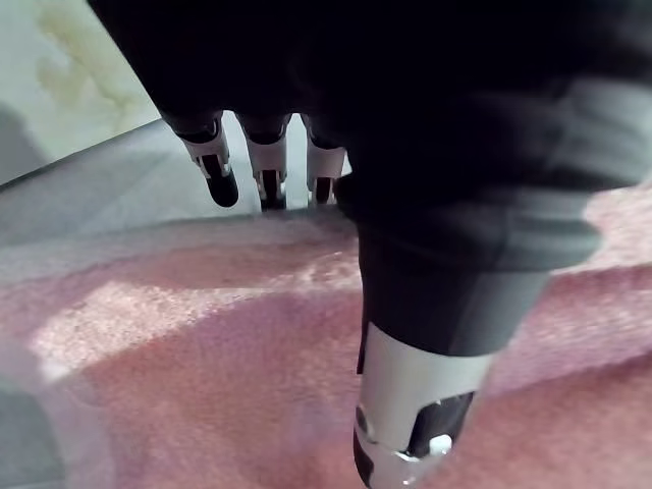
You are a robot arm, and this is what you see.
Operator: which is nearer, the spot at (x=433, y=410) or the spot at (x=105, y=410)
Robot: It looks like the spot at (x=433, y=410) is nearer.
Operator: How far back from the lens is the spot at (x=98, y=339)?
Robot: About 12.7 cm.
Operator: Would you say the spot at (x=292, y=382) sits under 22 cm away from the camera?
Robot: Yep.
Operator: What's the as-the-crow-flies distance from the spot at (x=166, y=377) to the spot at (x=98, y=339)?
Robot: I'd say 3.4 cm.
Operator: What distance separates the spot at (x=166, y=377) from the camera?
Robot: The spot at (x=166, y=377) sits about 12.3 cm away.
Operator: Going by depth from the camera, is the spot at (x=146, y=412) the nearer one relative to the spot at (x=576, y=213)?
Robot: Nope.
